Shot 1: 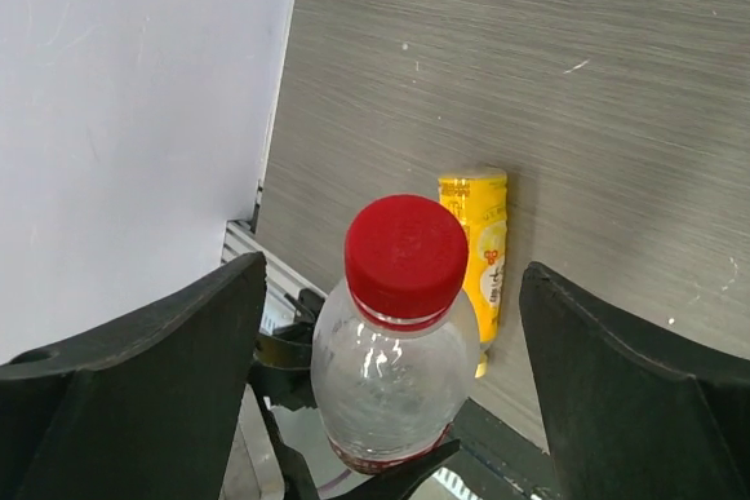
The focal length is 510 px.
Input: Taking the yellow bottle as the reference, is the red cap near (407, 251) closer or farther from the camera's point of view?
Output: closer
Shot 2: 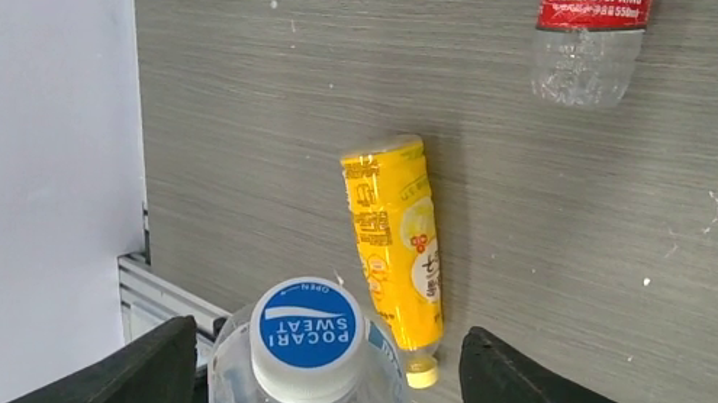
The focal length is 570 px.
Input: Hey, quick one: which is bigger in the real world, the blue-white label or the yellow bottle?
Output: the yellow bottle
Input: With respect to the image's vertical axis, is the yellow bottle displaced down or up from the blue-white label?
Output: up
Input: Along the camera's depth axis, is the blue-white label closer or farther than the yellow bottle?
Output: closer
